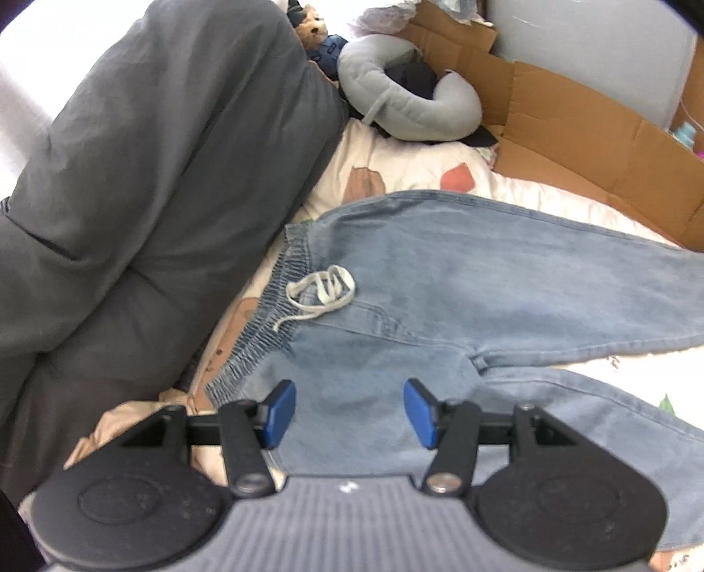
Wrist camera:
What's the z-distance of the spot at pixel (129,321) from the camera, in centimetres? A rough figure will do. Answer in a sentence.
The depth is 35 cm.
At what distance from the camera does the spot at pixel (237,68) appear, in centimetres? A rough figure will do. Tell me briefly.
Around 33 cm.
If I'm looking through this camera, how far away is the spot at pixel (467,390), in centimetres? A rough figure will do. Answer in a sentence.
That's 34 cm.
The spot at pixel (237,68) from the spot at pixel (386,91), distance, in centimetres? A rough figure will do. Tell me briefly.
Around 24 cm, point to point.
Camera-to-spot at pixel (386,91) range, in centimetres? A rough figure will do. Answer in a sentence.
It's 44 cm away.
